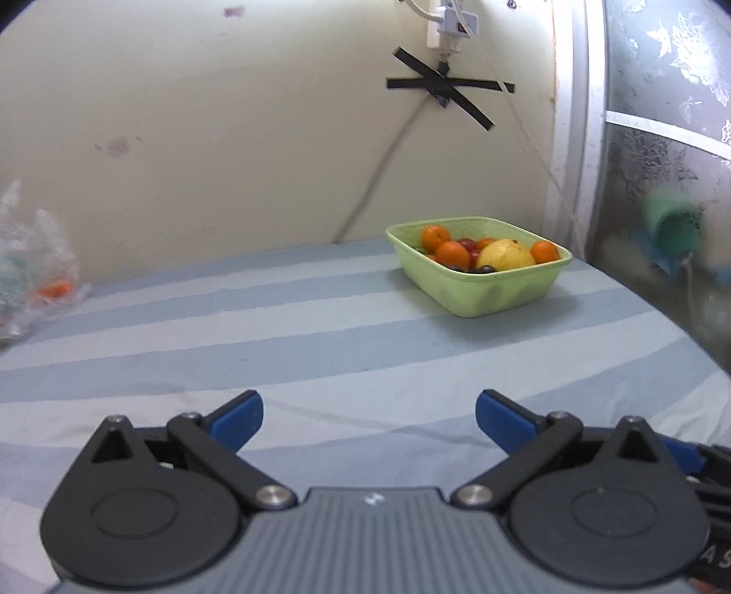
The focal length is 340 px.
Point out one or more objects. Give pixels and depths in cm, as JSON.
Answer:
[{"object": "green basket", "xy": [480, 293], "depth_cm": 29.9}]

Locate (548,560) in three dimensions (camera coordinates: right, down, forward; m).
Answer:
(0.028, 0.039, 0.038)

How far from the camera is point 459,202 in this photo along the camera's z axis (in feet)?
1.83

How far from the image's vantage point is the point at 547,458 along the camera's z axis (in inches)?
2.79

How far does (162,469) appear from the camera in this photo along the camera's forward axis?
60 millimetres

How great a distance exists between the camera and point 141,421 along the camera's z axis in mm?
213

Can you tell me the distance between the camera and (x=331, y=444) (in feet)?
0.68

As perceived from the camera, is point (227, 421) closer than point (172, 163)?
Yes

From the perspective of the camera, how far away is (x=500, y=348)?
0.935ft

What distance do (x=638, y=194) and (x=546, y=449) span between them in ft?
1.93

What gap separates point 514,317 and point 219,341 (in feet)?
0.96

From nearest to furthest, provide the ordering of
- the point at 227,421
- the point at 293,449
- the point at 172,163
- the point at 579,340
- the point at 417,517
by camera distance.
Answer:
the point at 417,517 < the point at 227,421 < the point at 293,449 < the point at 579,340 < the point at 172,163

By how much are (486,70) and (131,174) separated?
58.9 cm

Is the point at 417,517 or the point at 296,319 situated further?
the point at 296,319

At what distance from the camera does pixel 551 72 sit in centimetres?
45.2

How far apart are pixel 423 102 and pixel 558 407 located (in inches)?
18.22

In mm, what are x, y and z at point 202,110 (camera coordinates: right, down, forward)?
(-243, -290, 375)

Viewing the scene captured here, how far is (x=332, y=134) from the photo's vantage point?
0.45 m
